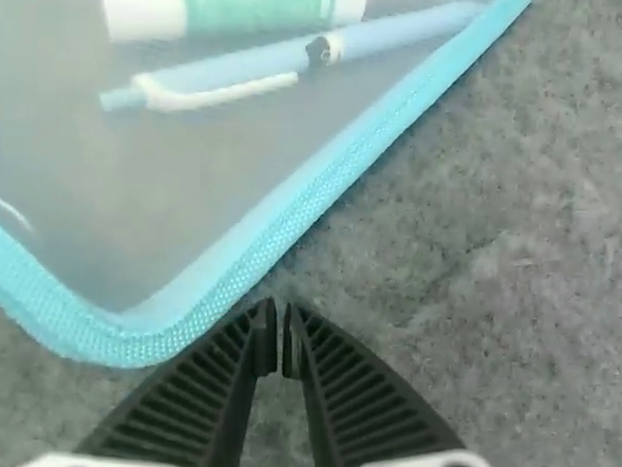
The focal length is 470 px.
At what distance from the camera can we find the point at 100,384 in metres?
0.133

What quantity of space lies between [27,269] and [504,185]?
0.517ft

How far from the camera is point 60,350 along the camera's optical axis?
12.3cm

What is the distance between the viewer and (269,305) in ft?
0.428

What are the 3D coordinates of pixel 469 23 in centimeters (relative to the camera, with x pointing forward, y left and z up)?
(18.7, -6.2, 8.2)

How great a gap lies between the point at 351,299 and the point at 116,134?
0.287 feet

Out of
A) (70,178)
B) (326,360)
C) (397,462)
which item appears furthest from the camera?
(70,178)

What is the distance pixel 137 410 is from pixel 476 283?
12.2cm

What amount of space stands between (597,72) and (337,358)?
6.98 inches

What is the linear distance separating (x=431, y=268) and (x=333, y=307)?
3.9 centimetres

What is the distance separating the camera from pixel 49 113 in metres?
0.138

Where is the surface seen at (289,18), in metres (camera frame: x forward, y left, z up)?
(0.162, 0.007, 0.072)

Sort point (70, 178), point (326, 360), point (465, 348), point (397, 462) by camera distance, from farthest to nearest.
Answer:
point (465, 348) → point (70, 178) → point (326, 360) → point (397, 462)

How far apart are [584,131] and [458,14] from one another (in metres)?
0.070

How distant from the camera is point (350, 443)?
0.084 meters

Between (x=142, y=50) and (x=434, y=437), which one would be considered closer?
(x=434, y=437)

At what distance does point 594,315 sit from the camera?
0.178 m

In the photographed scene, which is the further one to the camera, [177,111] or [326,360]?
[177,111]

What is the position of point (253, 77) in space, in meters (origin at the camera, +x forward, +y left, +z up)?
(0.155, 0.018, 0.050)

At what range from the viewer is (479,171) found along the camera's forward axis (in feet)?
0.585

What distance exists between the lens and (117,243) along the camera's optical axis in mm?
136

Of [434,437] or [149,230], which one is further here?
[149,230]

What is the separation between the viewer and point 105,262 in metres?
0.134
